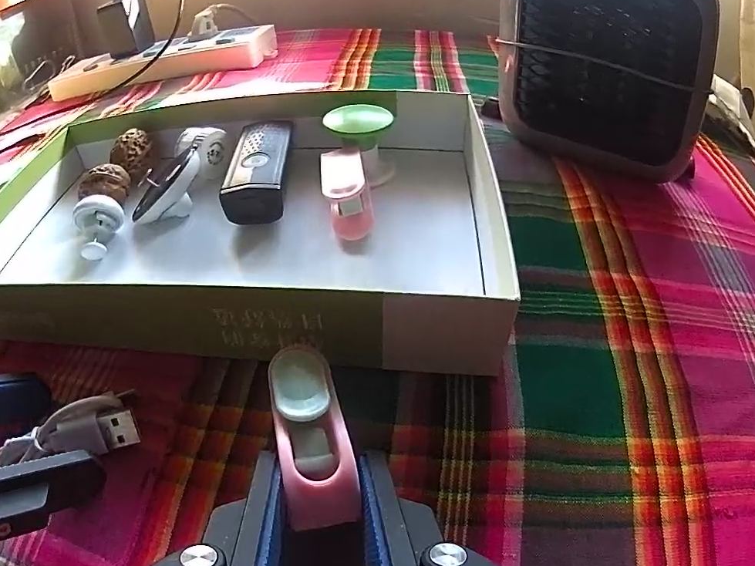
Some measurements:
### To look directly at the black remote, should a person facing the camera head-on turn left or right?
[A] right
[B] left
[A] right

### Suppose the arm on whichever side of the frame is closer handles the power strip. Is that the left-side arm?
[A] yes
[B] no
[A] yes

